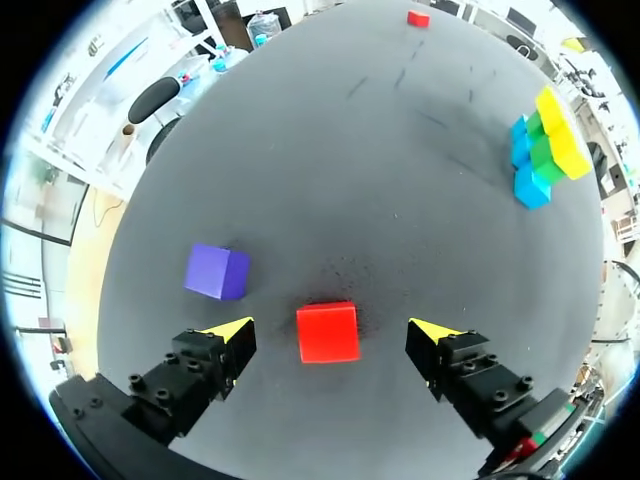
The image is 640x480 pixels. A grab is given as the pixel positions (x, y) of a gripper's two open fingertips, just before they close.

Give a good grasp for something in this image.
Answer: [[288, 329], [372, 322]]

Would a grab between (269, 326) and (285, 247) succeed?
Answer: No

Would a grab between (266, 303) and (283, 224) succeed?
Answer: No

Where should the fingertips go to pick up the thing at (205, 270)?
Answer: [[210, 322], [242, 219]]

